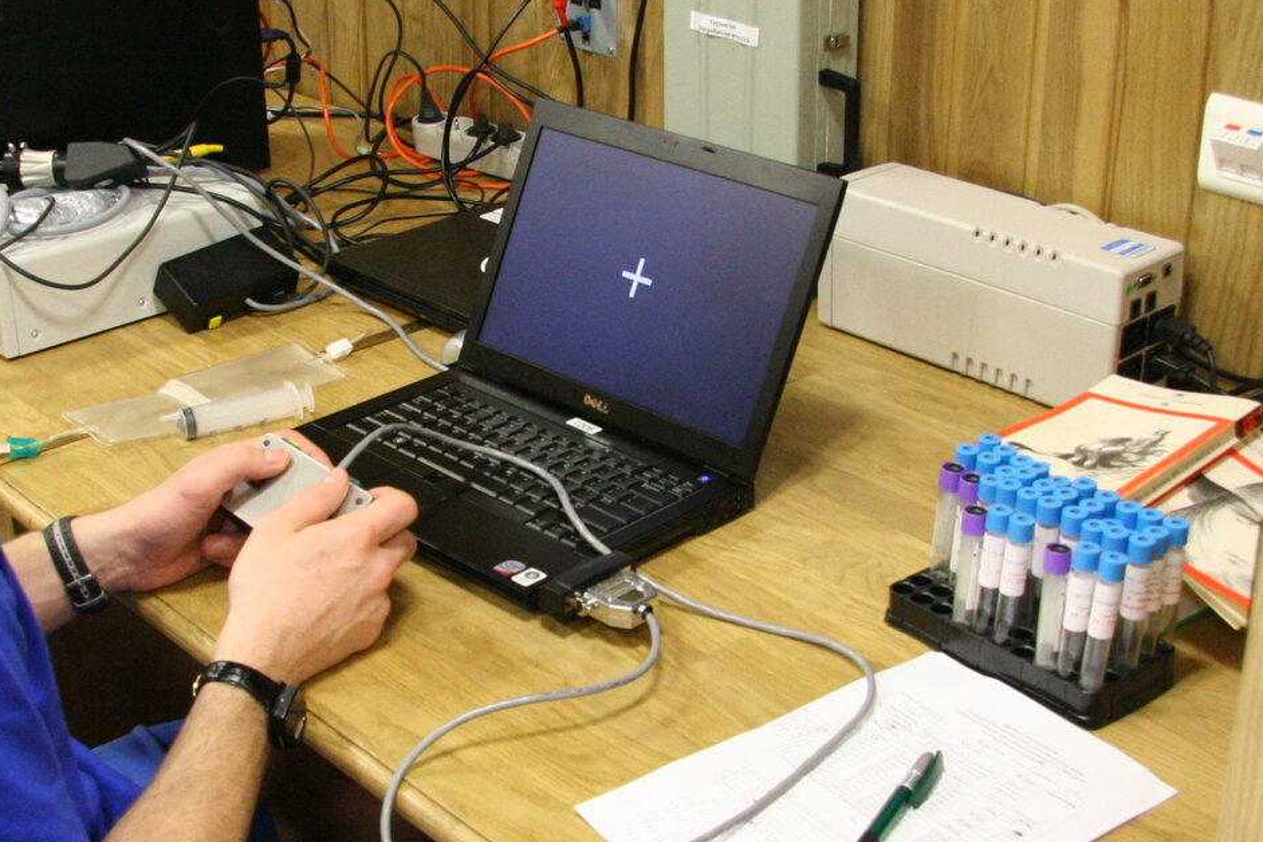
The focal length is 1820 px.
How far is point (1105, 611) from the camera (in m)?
1.09
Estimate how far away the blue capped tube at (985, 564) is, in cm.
115.1
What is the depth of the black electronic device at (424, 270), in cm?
175.0
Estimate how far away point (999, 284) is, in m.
1.50
